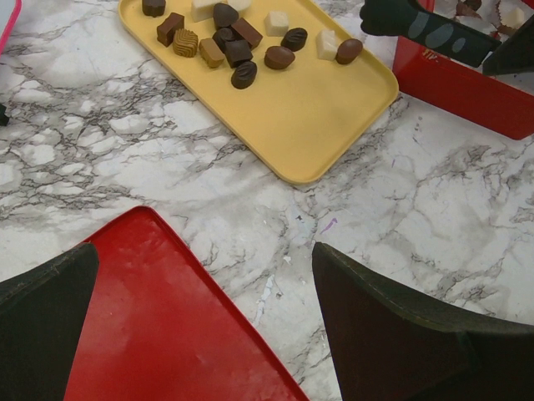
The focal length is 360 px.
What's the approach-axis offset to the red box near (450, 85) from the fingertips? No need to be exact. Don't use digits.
Thirty-one centimetres.
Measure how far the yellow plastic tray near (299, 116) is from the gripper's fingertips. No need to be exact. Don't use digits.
Thirty-one centimetres.
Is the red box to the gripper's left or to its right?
Right.
